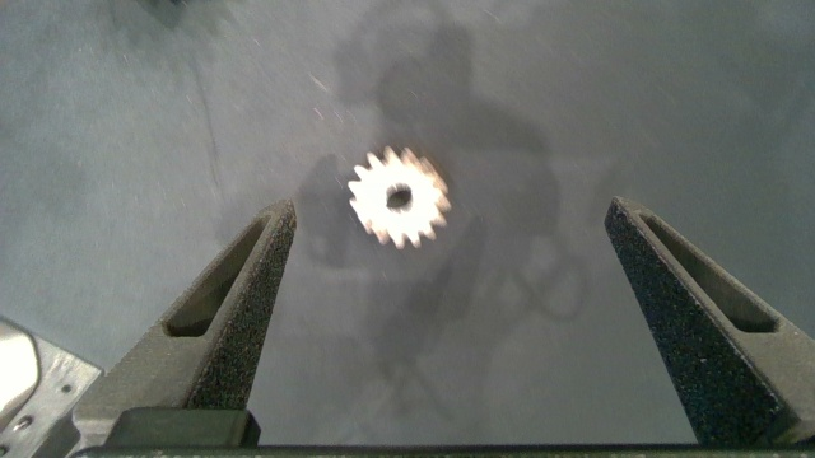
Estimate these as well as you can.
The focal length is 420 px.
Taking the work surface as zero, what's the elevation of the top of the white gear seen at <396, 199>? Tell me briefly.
Its top is 2.3 cm up.
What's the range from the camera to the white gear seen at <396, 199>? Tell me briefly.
Depth: 19.4 cm.
